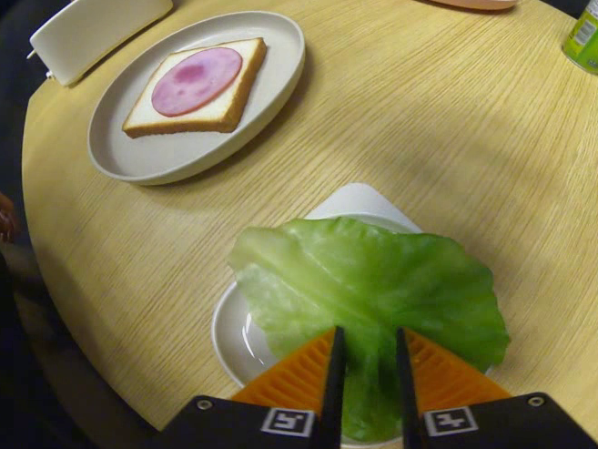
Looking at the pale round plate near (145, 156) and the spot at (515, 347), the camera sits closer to the spot at (515, 347).
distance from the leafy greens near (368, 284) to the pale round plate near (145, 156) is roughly 211 mm
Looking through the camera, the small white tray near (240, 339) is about 167 mm away.
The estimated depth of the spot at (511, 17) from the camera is 205 mm.
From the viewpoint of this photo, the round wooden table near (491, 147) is 169 mm away.
